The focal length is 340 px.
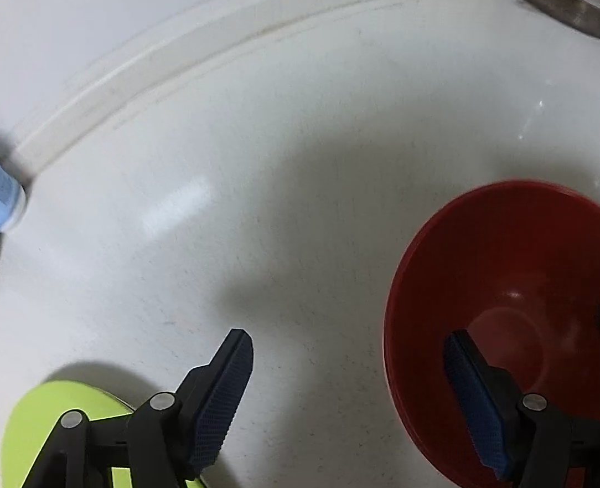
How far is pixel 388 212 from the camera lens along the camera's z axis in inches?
8.15

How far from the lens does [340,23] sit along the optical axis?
0.321 metres

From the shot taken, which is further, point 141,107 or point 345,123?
point 141,107

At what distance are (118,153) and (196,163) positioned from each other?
9.9 centimetres

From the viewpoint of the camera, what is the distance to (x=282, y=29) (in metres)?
0.331

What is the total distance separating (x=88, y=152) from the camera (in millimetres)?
295

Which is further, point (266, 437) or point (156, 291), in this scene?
point (156, 291)

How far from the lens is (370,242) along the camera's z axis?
20.0cm

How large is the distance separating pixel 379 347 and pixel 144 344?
14.6 centimetres

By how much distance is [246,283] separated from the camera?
0.203m

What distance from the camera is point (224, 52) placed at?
1.068 feet

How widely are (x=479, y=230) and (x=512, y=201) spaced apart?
0.063 feet

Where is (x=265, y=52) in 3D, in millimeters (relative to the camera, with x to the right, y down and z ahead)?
(-41, -197, 312)

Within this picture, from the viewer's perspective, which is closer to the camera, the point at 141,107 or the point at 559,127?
the point at 559,127

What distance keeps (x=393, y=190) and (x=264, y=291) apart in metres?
0.104

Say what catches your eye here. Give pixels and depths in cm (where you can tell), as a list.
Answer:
- lime green plate (41, 419)
- red bowl (516, 303): 14.5 cm

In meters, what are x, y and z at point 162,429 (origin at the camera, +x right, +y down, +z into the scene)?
(-0.034, 0.043, 0.067)

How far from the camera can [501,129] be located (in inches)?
8.80
